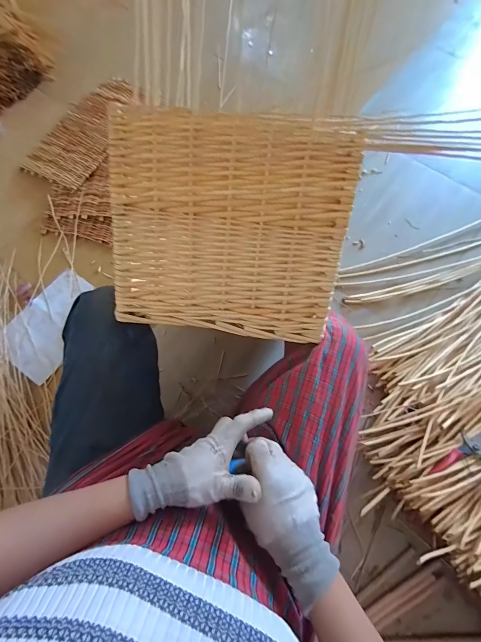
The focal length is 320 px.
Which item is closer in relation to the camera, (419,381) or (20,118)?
(419,381)

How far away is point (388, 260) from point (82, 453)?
96.9 cm

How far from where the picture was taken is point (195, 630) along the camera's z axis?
223mm

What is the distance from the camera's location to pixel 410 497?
67.5cm

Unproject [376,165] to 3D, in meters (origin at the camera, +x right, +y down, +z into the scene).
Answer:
(0.490, -0.560, 1.162)

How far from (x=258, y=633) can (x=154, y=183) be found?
0.486 metres

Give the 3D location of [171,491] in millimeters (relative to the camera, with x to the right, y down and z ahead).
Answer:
(-77, 190, 360)

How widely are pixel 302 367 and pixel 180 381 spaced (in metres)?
0.507

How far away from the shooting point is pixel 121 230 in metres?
0.470

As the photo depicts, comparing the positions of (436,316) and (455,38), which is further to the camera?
(455,38)

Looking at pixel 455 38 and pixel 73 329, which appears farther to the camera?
pixel 455 38

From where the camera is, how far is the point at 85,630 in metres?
0.198

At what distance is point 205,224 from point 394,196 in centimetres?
91.5

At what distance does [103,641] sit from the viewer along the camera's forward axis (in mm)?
196

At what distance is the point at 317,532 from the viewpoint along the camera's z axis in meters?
0.375

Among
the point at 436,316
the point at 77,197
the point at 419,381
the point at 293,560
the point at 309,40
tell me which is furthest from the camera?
the point at 309,40

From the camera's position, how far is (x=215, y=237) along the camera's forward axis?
1.497 feet

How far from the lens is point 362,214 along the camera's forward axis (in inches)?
42.23

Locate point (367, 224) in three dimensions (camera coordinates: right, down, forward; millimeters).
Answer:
(419, -319, 1064)

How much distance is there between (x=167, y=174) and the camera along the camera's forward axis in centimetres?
43.9

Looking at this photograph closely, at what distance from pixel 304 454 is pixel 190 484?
16.7 cm

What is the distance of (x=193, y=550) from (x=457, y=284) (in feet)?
3.268

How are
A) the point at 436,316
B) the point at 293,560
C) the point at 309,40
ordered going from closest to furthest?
the point at 293,560
the point at 436,316
the point at 309,40
